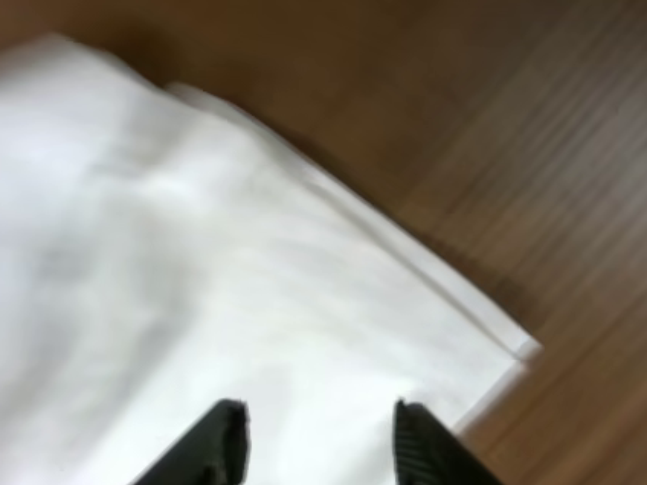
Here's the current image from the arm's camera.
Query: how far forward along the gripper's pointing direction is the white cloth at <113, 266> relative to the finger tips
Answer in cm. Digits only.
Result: 6.9
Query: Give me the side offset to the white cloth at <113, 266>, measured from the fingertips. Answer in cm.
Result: 6.7 left
